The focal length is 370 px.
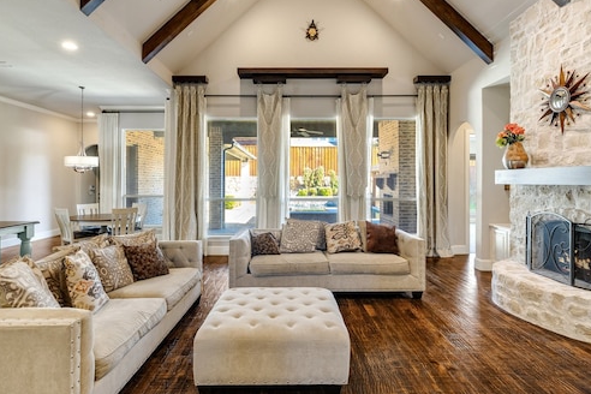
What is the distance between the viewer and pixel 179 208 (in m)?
6.41

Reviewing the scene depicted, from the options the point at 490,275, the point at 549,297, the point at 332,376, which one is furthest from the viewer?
the point at 490,275

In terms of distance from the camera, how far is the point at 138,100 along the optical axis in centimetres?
726

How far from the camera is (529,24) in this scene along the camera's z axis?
420 centimetres

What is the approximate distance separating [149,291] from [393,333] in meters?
2.10

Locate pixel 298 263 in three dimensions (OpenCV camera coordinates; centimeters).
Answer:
(3, 74, 411)

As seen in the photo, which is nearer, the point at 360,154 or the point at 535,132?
the point at 535,132

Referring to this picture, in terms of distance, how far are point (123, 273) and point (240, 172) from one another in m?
3.96

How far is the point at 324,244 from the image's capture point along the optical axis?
463 cm

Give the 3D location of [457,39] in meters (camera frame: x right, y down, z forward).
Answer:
(2.43, -2.38, 5.50)

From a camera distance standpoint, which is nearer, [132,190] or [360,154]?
[360,154]

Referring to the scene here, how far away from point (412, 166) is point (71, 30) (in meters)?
5.48

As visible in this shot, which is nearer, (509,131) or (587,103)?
(587,103)

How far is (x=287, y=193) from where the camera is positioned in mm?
6602

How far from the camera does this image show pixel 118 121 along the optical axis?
7.68 meters

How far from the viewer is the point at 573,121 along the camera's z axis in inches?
141

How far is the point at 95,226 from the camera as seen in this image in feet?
19.6

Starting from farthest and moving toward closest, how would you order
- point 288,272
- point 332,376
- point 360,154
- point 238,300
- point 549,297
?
point 360,154 > point 288,272 > point 549,297 > point 238,300 > point 332,376

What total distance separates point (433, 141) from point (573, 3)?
3.02 m

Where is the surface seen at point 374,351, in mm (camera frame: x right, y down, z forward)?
(615, 1204, 2897)

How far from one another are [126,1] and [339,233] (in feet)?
11.8

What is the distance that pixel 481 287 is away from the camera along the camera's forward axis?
4.63 metres

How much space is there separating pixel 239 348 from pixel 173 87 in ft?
17.6
